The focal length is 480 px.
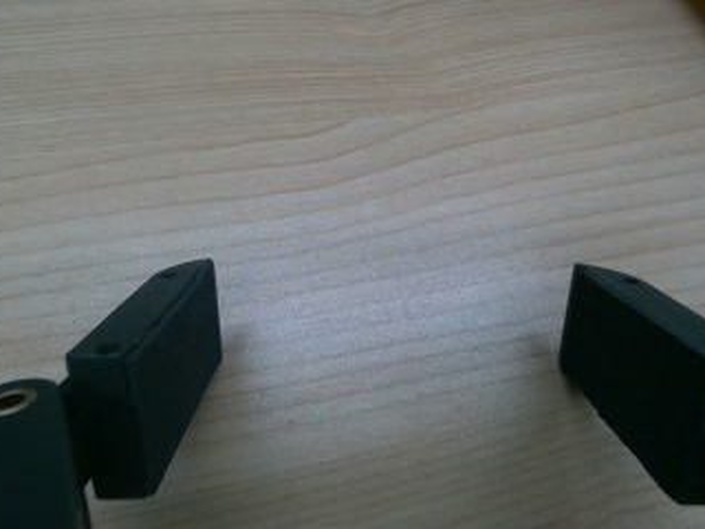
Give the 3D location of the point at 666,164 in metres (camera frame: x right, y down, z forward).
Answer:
(0.088, -0.028, 0.134)

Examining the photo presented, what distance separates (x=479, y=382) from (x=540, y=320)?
22mm

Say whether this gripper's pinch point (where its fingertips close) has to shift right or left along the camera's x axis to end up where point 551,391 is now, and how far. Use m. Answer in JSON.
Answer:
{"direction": "right", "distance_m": 0.037}

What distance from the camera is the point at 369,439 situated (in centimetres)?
10.2

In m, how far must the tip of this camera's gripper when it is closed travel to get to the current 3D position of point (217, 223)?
0.048

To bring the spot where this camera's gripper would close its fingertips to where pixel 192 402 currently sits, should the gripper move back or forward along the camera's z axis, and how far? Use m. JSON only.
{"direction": "back", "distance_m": 0.031}

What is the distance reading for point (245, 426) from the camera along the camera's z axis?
0.338 feet

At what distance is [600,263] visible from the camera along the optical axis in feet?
0.398

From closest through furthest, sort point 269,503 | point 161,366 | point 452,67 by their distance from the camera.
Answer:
point 161,366
point 269,503
point 452,67

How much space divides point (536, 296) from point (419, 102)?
68 millimetres

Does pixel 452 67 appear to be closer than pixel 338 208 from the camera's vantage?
No

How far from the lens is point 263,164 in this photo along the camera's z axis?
133mm

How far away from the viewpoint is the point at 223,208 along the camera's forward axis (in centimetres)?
12.6

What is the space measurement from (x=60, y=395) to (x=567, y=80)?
15.8cm

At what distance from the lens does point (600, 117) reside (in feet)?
0.470

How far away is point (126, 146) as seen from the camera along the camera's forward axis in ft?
0.442

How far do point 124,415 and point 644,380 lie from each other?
0.241ft

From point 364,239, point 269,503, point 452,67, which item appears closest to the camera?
point 269,503

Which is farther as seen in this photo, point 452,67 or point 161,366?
point 452,67

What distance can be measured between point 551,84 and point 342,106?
2.63 inches

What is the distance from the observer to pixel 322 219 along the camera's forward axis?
0.126m

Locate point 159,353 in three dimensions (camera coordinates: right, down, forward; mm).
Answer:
(-29, 13, 70)

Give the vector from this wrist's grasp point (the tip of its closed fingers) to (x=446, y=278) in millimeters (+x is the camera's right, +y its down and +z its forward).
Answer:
(15, -4, 6)

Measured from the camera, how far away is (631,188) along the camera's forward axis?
13.0 centimetres

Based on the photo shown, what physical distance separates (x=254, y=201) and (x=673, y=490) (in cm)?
10.5

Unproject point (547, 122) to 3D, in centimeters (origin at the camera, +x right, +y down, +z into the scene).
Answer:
(5.7, -4.2, 14.1)
